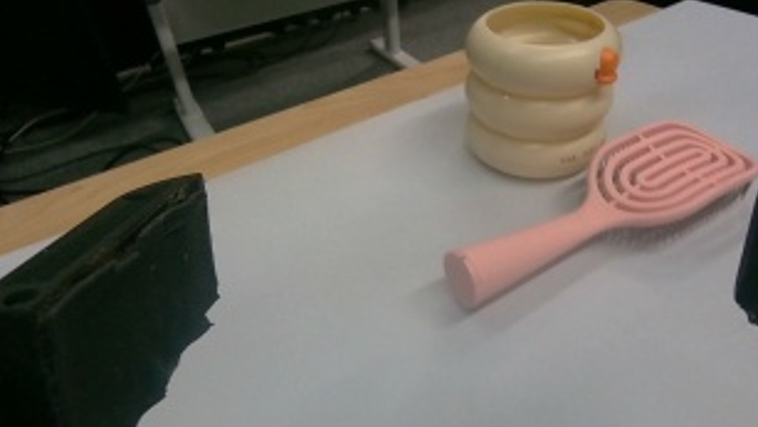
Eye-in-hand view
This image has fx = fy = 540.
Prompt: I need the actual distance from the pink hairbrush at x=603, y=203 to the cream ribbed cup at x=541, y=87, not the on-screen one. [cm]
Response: About 8.0 cm.

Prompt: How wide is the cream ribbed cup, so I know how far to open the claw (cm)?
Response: About 9.8 cm.

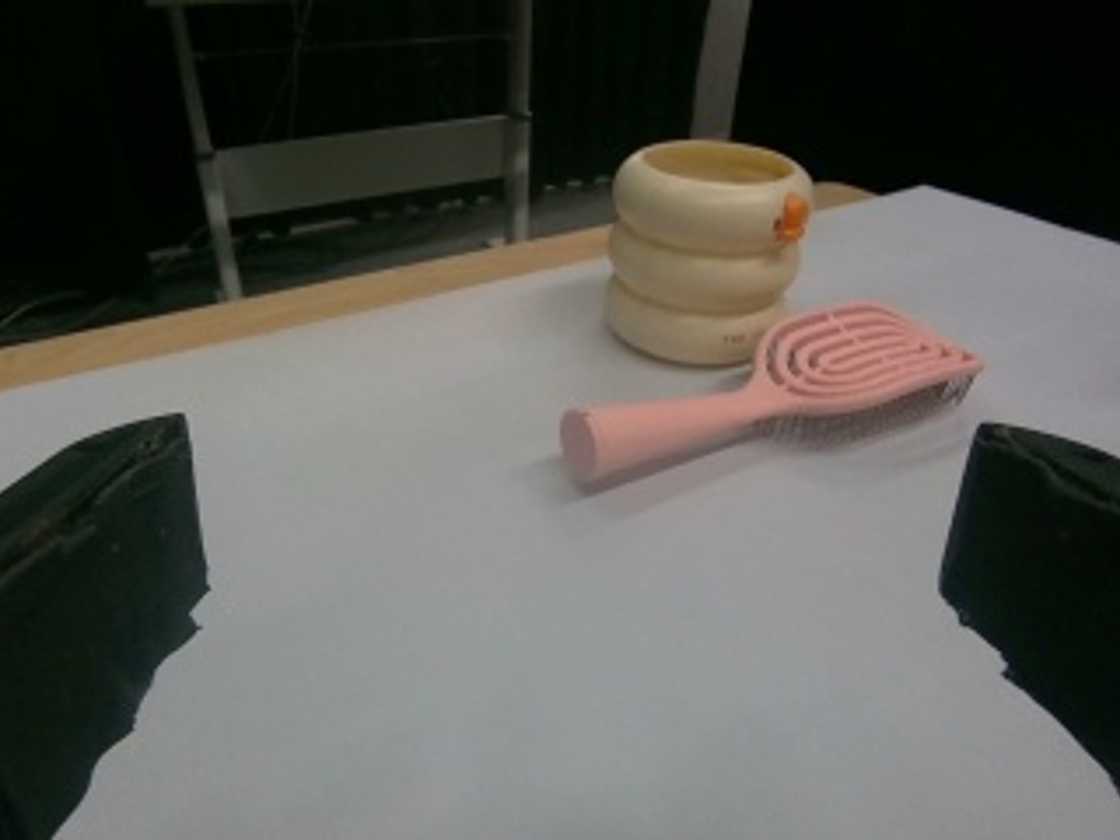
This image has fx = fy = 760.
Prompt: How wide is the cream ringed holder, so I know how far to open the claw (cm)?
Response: About 9.7 cm.

